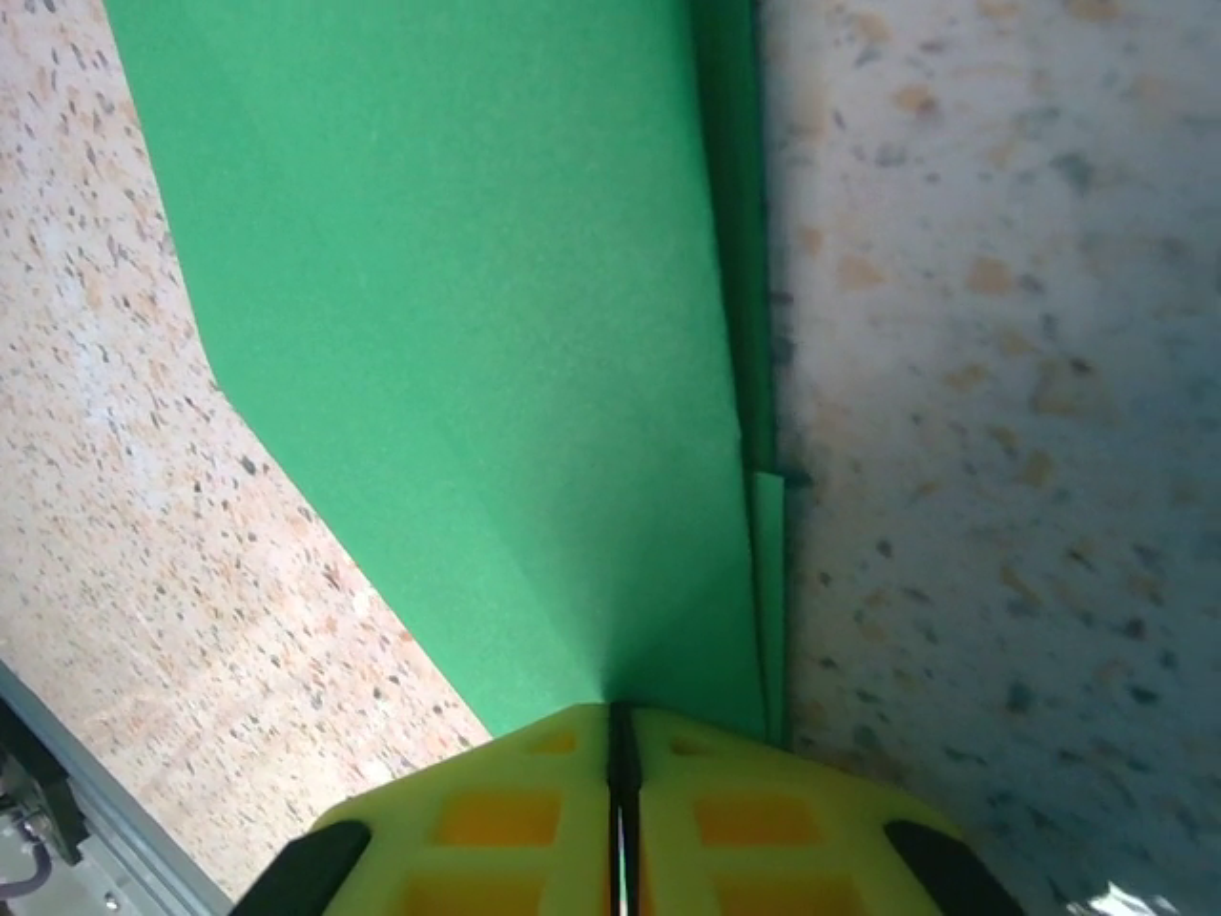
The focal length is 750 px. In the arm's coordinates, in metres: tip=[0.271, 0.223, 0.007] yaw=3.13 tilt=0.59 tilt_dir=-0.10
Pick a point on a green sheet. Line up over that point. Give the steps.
Green sheet: pixel (477, 344)
Going straight down, the gripper lands at: (631, 734)
Gap right in the image: about -0.016 m
Gap up in the image: about 0.050 m
Image right, in the arm's axes = (cos(yaw), sin(yaw)) = (cos(3.13), sin(3.13)) = (-1.000, 0.012)
Image up, in the arm's axes = (-sin(yaw), cos(yaw)) = (-0.012, -1.000)
Move = gap right * image right + gap up * image up = -0.016 * (-1.000, 0.012) + 0.050 * (-0.012, -1.000) = (0.015, -0.050) m
New position = tip + move = (0.271, 0.223) + (0.015, -0.050) = (0.286, 0.173) m
Distance to move = sqrt(0.015^2 + (-0.050)^2) = 0.052 m
Lined up before moving (within 0.02 m)? 0.052 >= 0.02, so no
